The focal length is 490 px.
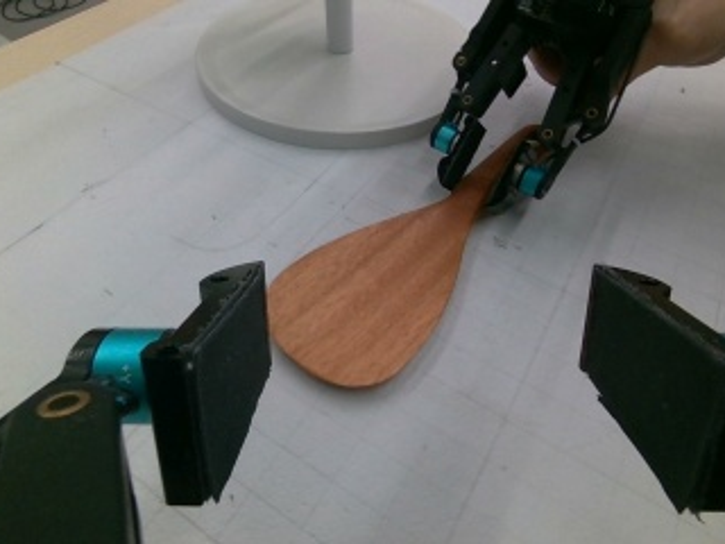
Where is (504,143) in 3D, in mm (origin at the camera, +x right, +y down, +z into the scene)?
(91, -82, 311)

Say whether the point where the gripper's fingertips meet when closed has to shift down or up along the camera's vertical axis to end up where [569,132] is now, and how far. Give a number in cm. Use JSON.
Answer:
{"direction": "up", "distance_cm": 7.8}

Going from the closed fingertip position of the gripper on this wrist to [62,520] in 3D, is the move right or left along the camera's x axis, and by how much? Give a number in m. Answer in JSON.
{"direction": "left", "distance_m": 0.042}

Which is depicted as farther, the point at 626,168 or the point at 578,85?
the point at 626,168

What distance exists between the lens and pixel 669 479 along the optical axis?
0.077m

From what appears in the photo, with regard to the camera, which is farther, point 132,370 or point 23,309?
point 23,309

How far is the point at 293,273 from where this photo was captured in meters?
0.241

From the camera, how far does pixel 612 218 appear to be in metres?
0.280

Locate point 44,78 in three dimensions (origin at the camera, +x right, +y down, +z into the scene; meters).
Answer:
(-0.223, -0.136, 0.350)

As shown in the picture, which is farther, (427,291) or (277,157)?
(277,157)

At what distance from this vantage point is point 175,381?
70mm

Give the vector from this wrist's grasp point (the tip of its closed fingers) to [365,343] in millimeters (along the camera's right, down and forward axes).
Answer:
(-12, 24, 106)

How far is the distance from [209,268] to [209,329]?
18.0 cm

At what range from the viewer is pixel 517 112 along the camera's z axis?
1.117 ft

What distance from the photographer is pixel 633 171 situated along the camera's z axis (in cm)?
30.6

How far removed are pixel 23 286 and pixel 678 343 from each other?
0.270 meters

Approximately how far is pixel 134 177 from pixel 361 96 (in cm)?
15.1

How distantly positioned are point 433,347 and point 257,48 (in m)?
0.265

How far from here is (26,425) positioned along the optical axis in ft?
0.199

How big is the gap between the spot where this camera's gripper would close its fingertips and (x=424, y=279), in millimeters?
130

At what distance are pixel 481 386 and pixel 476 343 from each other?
0.021 metres

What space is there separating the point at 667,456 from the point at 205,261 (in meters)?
0.220

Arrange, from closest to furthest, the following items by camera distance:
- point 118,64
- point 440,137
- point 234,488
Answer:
point 234,488 → point 440,137 → point 118,64

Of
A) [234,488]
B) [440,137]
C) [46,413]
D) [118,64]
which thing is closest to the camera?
[46,413]

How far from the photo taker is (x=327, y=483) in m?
0.188

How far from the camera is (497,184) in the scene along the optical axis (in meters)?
0.272

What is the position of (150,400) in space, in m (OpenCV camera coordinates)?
(-0.030, 0.018, 0.071)
